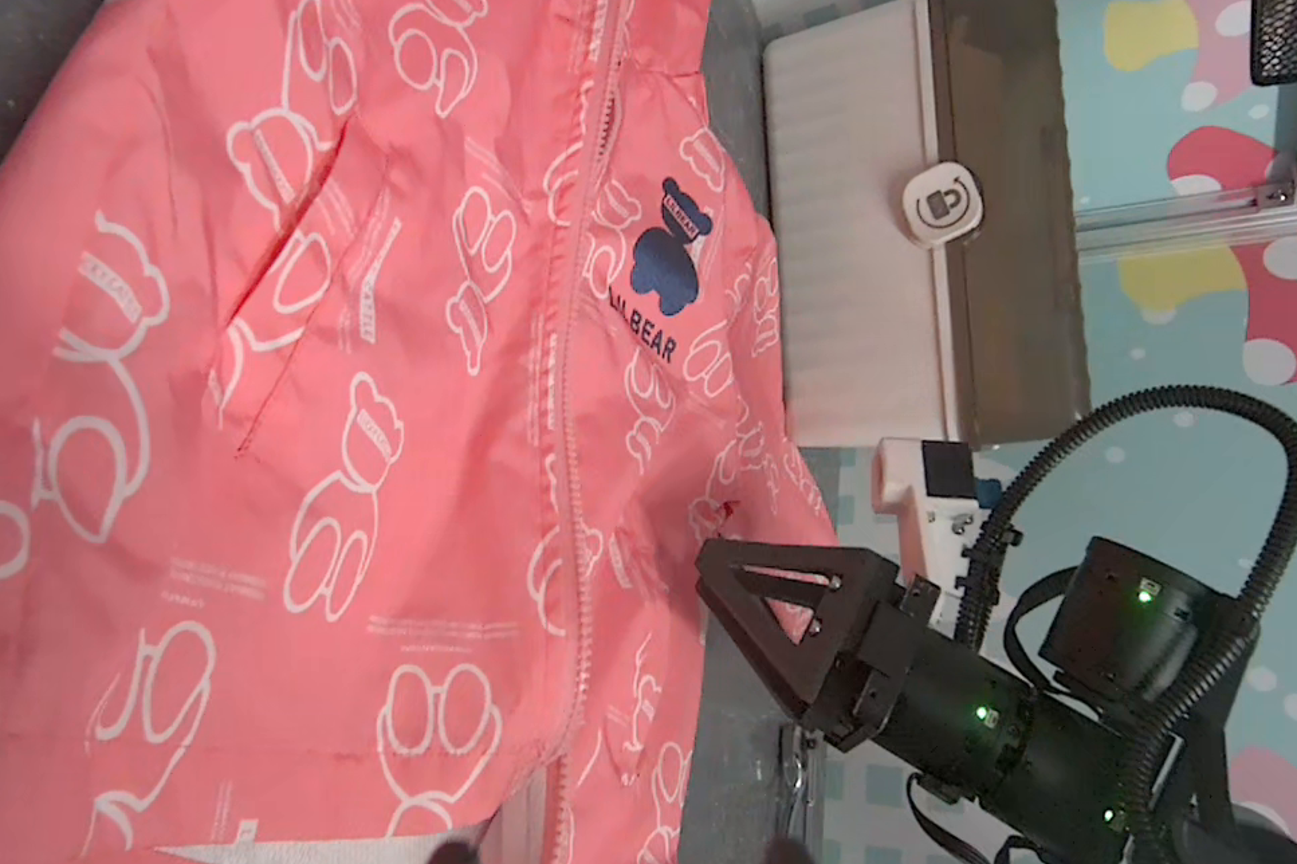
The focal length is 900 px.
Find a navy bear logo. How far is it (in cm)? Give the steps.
Location: (664, 273)
Edge pixels: (658, 300), (683, 191)
Size in pixels = sqrt((683 - 658)^2 + (300 - 191)^2) = 112 px
Physical size: about 6.1 cm
Distance from the camera = focal length * physical size / size in pixels = 900 * 6.1 / 112 = 49.0 cm
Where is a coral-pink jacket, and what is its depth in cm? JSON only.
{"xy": [334, 412], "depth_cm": 26.2}
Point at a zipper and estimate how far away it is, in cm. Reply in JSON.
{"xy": [612, 31], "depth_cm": 41.8}
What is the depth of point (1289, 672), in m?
0.71
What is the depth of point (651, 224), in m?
0.46
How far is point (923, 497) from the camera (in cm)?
45.0
